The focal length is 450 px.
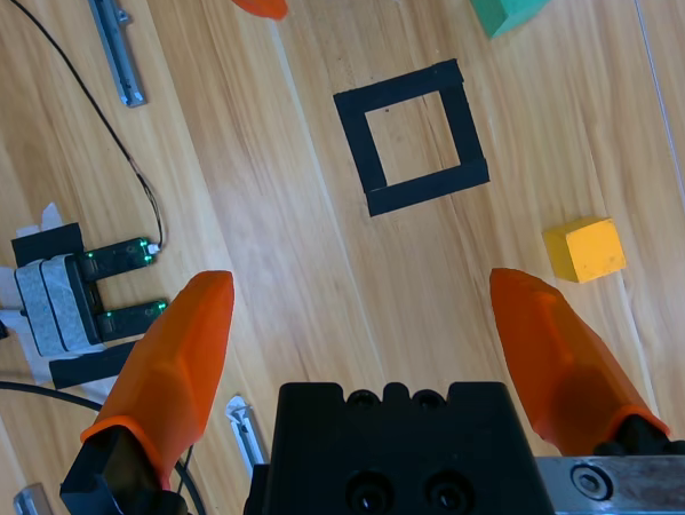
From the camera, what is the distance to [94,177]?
35.9 cm

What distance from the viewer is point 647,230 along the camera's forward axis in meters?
0.372

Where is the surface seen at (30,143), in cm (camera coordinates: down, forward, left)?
(-9.1, 35.6, 24.9)

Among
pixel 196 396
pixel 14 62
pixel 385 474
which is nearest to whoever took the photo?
pixel 385 474

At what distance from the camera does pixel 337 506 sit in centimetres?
6.2

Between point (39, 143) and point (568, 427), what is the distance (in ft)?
1.343

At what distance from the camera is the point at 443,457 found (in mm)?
69

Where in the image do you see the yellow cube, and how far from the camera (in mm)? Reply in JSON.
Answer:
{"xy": [584, 248], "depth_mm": 333}

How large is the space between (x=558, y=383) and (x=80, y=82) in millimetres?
394

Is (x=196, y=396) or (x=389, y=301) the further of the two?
(x=389, y=301)

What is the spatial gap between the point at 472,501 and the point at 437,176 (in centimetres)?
32.4

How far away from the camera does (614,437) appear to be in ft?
0.300

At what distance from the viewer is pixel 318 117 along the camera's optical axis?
1.181 ft

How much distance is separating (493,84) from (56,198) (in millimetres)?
365

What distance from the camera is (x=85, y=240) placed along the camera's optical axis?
0.362 metres

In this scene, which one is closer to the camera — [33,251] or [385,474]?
[385,474]

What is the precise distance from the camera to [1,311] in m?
0.359

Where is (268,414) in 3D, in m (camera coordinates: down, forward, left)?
(0.132, 0.376, 0.063)
